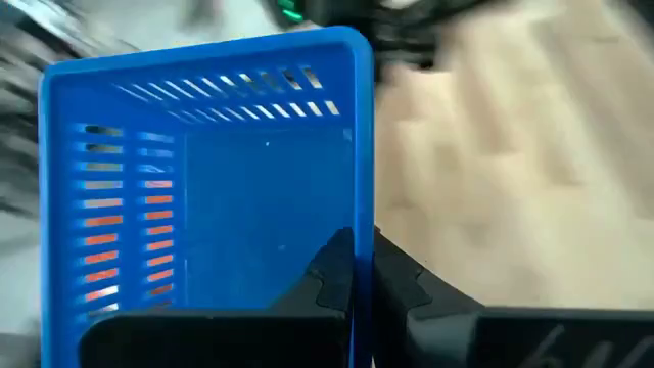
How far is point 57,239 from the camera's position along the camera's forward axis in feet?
0.416

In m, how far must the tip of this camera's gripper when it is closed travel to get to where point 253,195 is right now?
0.075

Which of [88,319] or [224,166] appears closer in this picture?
[88,319]

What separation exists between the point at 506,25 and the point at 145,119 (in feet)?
1.869

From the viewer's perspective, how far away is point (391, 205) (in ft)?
1.521

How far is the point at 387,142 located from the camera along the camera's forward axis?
520 mm

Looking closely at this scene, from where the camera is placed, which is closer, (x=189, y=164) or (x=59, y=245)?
(x=59, y=245)

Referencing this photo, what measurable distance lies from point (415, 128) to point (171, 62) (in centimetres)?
44.8

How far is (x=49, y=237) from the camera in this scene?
0.124 metres

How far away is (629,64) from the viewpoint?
40.7 cm

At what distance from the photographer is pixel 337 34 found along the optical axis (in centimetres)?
8.5

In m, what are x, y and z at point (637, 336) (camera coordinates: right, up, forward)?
(0.033, -0.016, 0.036)

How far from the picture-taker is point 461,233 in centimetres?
40.3

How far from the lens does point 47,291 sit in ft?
0.407

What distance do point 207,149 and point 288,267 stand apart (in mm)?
75

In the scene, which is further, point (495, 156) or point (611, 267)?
point (495, 156)

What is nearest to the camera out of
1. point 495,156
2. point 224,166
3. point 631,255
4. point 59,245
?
point 59,245

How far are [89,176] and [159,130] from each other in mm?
41

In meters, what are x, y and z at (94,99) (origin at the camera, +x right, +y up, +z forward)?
(-0.097, 0.036, 0.136)

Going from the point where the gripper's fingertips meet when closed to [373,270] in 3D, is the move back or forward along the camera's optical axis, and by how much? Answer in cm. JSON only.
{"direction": "back", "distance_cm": 3.1}

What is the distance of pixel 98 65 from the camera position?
0.370ft

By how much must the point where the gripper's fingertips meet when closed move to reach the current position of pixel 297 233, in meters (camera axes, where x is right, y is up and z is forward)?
(-0.025, -0.003, 0.049)

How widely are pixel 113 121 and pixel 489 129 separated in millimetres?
442

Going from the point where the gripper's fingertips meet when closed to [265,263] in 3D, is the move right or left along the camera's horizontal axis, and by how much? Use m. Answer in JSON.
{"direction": "left", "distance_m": 0.041}

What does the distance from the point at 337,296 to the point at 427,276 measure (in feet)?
0.070

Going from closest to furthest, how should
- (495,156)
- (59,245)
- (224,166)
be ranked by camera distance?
1. (59,245)
2. (224,166)
3. (495,156)

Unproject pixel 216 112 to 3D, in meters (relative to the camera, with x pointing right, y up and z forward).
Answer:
(-0.052, 0.034, 0.151)
